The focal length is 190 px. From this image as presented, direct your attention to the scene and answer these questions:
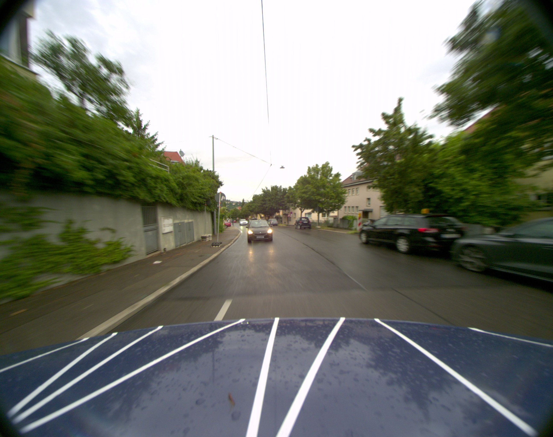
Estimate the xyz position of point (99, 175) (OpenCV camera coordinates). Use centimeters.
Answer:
(-440, -111, 480)

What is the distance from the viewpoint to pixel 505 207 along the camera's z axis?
10.9 metres

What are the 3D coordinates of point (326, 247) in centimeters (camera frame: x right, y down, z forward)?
(252, 137, 994)

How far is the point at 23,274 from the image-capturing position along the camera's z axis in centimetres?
374

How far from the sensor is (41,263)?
4.01 m

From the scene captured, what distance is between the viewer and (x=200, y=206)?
13.1 metres

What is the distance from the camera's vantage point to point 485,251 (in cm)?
451

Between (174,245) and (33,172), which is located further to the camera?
(174,245)

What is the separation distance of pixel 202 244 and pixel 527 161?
15206mm

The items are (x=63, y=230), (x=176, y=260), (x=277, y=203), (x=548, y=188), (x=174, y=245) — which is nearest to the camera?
(x=63, y=230)

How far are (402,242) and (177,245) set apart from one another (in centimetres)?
1023

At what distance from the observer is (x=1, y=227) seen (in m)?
3.45

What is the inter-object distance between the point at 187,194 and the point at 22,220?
249 inches

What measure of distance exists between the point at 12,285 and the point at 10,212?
4.42ft

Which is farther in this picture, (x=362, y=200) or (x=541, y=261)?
(x=362, y=200)

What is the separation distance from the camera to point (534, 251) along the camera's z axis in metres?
3.63

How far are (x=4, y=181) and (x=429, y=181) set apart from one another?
703 inches

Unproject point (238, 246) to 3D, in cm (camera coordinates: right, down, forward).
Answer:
(-238, 158, 1180)

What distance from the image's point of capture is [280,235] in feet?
56.9

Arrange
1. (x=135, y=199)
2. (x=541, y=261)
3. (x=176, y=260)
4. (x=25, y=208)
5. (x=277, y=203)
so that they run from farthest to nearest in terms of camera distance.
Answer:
(x=277, y=203) > (x=176, y=260) > (x=135, y=199) > (x=25, y=208) > (x=541, y=261)

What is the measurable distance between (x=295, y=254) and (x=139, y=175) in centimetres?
648

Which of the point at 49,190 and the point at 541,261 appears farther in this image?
the point at 49,190

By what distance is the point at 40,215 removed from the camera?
160 inches
